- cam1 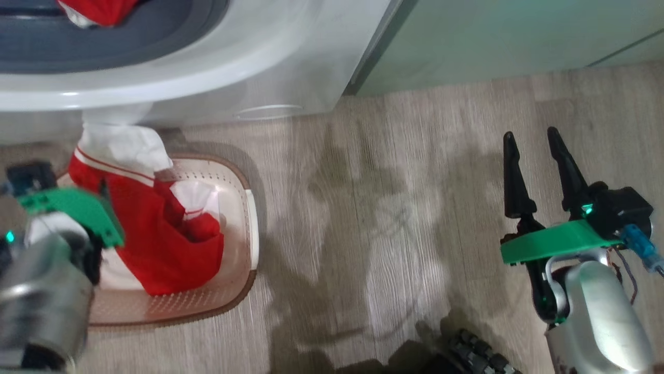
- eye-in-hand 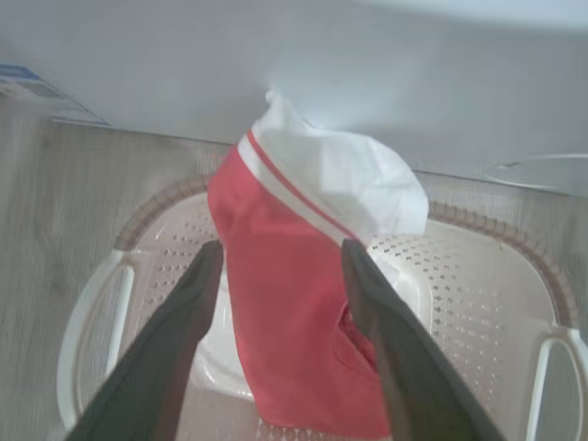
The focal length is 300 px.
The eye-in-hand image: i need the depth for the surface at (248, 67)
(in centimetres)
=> 18.2 cm
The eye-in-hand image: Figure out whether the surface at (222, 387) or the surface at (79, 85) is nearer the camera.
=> the surface at (79, 85)
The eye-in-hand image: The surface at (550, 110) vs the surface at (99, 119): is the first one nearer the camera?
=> yes
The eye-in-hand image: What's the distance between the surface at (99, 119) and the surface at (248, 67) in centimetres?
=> 21.4 cm
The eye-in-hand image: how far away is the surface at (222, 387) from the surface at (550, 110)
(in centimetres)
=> 37.1 cm
